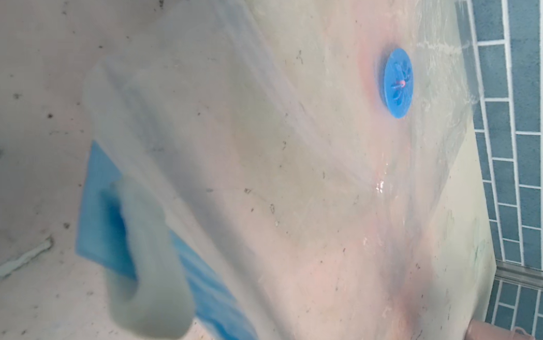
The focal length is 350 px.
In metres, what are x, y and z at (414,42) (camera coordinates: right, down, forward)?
(0.131, -0.109, 0.296)

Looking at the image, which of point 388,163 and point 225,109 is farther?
point 388,163

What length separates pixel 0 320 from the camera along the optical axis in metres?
0.124

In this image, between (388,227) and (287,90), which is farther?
(388,227)

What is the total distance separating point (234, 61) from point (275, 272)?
109mm

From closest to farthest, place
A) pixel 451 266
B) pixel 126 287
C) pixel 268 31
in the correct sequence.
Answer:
pixel 126 287, pixel 268 31, pixel 451 266

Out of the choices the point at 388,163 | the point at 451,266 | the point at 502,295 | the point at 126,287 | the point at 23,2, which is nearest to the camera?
the point at 23,2

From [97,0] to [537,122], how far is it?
0.535m

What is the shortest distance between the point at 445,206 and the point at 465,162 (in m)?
0.086

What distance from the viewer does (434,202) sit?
0.378m

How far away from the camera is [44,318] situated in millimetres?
131

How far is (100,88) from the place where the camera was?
133 millimetres

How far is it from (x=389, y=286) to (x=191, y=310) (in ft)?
0.686

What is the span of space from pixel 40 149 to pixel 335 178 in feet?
0.521

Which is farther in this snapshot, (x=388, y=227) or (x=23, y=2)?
(x=388, y=227)

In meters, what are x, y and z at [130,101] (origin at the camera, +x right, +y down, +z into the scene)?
(-0.049, -0.024, 0.140)

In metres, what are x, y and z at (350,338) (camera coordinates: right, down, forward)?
(0.064, 0.124, 0.273)

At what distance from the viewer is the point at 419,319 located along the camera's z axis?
380 mm

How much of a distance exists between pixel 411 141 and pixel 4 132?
11.34 inches

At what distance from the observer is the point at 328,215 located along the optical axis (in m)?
0.233

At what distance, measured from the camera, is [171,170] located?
153 mm

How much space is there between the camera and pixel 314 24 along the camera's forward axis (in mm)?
203

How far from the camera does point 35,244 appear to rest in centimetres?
12.7
